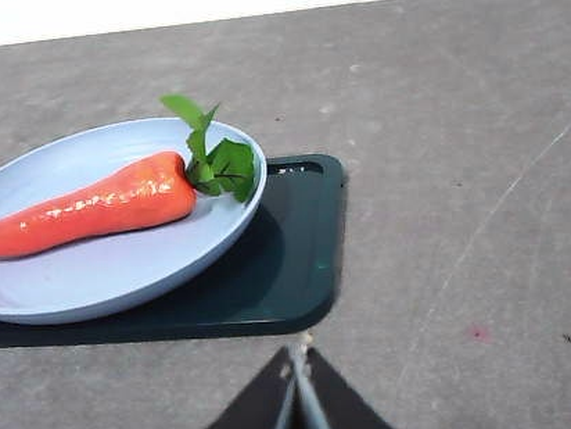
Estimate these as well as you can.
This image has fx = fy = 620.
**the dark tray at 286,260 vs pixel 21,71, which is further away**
pixel 21,71

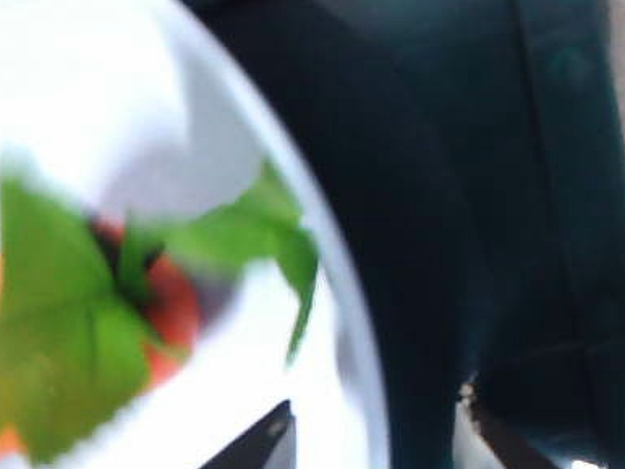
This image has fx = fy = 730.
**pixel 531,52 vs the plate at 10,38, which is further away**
plate at 10,38

